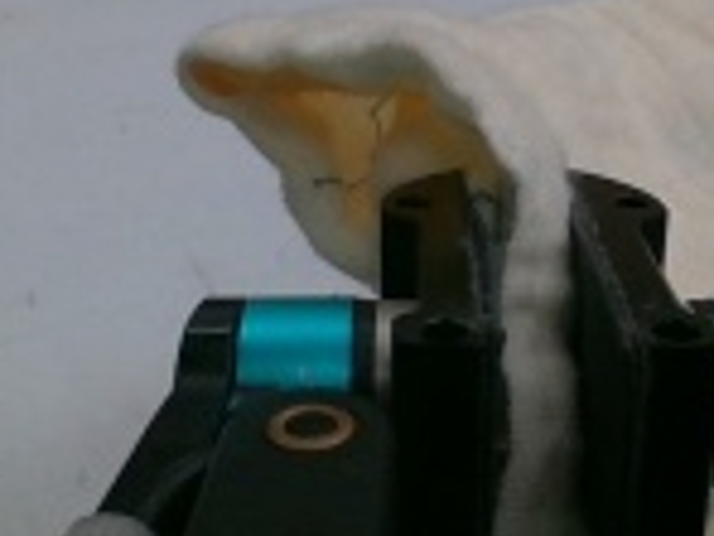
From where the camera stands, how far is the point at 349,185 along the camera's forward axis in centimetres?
15.0

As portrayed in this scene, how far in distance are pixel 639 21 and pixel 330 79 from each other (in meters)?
0.075

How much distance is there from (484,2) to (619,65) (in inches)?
8.81

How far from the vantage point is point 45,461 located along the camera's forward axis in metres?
0.241

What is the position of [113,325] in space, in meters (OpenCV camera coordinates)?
(-0.061, 0.014, 0.269)

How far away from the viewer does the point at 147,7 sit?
368mm

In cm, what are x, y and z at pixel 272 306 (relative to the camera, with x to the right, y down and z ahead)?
(-0.7, 0.3, 8.8)

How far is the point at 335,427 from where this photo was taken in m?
0.072

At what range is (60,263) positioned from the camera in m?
0.283

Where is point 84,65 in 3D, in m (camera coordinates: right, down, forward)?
(-0.088, -0.066, 0.342)

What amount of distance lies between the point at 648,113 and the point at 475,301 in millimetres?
98

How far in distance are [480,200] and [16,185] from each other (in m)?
0.219

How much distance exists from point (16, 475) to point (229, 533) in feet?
0.631

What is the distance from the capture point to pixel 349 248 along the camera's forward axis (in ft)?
0.508

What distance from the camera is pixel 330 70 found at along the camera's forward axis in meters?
0.131

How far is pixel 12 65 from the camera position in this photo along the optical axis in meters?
0.339

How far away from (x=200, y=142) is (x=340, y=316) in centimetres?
24.2

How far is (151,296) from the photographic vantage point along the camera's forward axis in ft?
0.909
